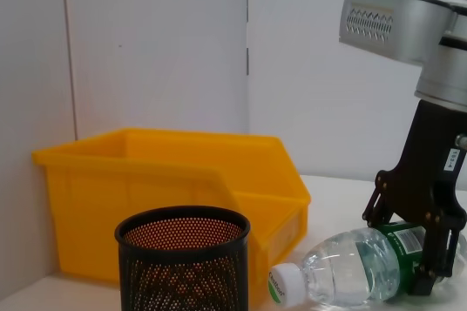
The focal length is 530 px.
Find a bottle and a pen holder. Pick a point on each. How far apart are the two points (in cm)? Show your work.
Bottle: pixel (363, 265), depth: about 41.4 cm
Pen holder: pixel (183, 267), depth: about 29.3 cm
Difference across the image: about 12.8 cm
Depth difference = 41.4 - 29.3 = 12.1 cm
Total distance = sqrt(difference across the image^2 + depth difference^2) = sqrt(12.8^2 + 12.1^2) = 17.6 cm
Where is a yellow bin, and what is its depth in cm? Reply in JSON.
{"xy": [108, 178], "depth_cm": 44.6}
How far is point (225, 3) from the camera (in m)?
0.778
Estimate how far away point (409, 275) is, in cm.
42.7
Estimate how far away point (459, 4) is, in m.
0.363
